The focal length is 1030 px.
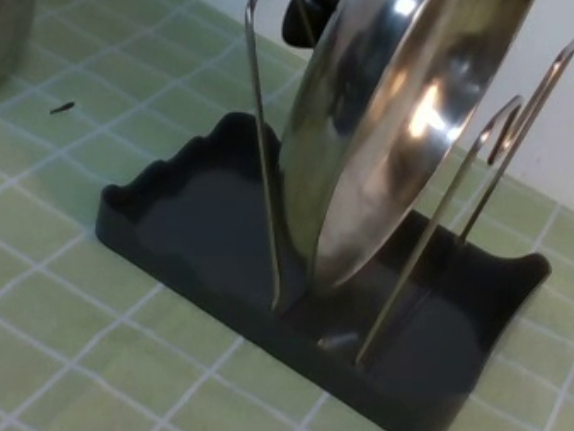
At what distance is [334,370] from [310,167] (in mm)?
102

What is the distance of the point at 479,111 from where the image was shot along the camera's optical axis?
2.142ft

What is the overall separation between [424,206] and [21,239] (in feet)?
0.780

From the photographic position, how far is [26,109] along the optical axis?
55.7 centimetres

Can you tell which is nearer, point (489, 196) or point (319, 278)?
point (319, 278)

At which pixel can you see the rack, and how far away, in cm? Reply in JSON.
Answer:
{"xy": [310, 290], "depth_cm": 48.2}

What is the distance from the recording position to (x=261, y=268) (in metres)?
0.512

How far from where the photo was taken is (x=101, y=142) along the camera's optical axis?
55.5cm

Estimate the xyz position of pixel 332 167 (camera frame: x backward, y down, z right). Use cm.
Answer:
(-39.4, -1.8, 1.7)

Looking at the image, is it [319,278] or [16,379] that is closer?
[16,379]

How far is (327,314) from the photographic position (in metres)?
0.503

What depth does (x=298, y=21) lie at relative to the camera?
1.562 feet

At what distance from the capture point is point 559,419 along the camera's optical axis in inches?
19.50

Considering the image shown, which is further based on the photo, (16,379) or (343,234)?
(343,234)

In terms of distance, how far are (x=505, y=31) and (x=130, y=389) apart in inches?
9.80

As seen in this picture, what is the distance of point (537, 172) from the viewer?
2.138 feet

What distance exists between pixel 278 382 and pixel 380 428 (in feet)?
0.163

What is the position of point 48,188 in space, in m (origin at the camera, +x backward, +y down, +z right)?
(-0.512, -0.013, -0.118)
